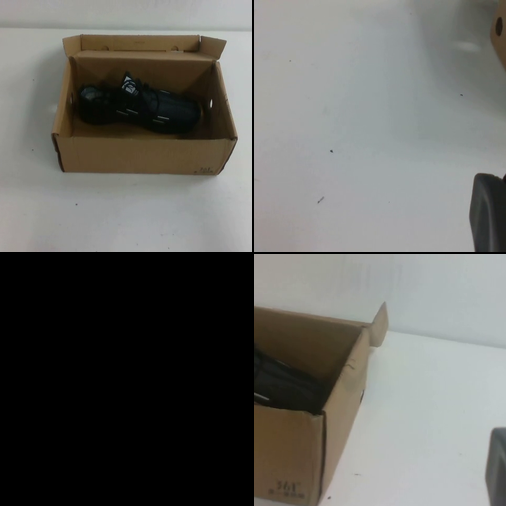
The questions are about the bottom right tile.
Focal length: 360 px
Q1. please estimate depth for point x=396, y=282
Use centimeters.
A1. 78.8cm.

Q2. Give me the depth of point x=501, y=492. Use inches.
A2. 4.1in.

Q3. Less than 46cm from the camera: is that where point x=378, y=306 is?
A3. No.

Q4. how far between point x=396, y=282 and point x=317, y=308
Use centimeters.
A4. 18.8cm.

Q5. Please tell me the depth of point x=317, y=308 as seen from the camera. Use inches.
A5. 32.9in.

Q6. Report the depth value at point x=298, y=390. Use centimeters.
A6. 47.0cm.

